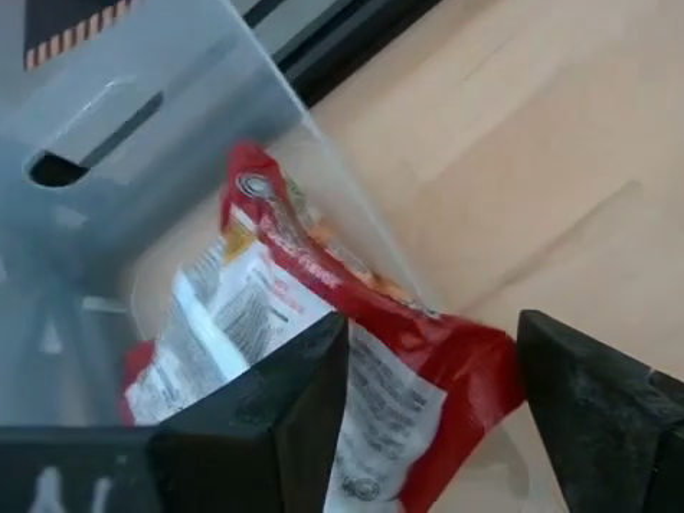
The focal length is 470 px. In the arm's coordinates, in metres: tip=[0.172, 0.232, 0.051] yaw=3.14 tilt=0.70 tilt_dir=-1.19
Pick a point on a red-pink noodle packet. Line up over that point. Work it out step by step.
Red-pink noodle packet: pixel (290, 311)
Going straight down, the gripper lands at: (436, 339)
Error right in the image ~ -0.037 m
Error up in the image ~ 0.008 m
Image right, in the arm's axes = (cos(yaw), sin(yaw)) = (cos(3.14), sin(3.14)) = (-1.000, 0.002)
Image up, in the arm's axes = (-sin(yaw), cos(yaw)) = (-0.002, -1.000)
Move = error right * image right + error up * image up = -0.037 * (-1.000, 0.002) + 0.008 * (-0.002, -1.000) = (0.037, -0.008) m
Target = tip + move = (0.172, 0.232) + (0.037, -0.008) = (0.209, 0.224) m
Distance to move = sqrt(0.037**2 + (-0.008)**2) = 0.038 m
Lined up already (within 0.02 m)? 0.038 >= 0.02, so no
